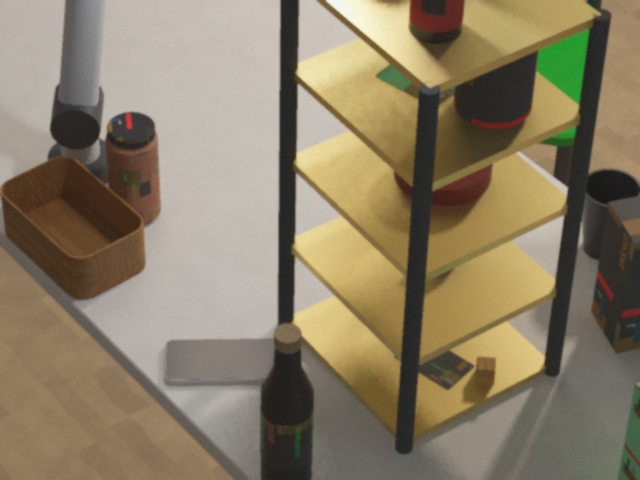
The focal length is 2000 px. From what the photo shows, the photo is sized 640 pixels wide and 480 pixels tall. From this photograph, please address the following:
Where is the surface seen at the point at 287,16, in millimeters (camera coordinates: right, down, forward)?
(-35, -242, 2173)

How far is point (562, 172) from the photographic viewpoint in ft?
11.747

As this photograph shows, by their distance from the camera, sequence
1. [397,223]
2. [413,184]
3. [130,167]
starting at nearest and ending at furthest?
[413,184] < [397,223] < [130,167]

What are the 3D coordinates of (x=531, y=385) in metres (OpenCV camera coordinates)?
(0.257, 0.177, 2.435)

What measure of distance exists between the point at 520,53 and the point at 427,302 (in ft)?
1.294

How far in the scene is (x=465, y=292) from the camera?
234.7 centimetres

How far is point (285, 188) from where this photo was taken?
2.339m

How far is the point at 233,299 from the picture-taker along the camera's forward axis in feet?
8.320

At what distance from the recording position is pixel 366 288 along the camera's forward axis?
2349 mm

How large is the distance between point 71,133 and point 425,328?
0.598 m

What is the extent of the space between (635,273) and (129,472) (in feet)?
4.573

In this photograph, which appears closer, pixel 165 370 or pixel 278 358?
pixel 278 358

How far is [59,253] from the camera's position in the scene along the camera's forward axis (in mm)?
2501

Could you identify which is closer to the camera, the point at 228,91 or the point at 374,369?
the point at 374,369

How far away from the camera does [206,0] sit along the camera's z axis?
301.3cm

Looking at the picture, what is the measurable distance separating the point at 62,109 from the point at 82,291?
0.819 feet

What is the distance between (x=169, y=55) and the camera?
291.0 centimetres
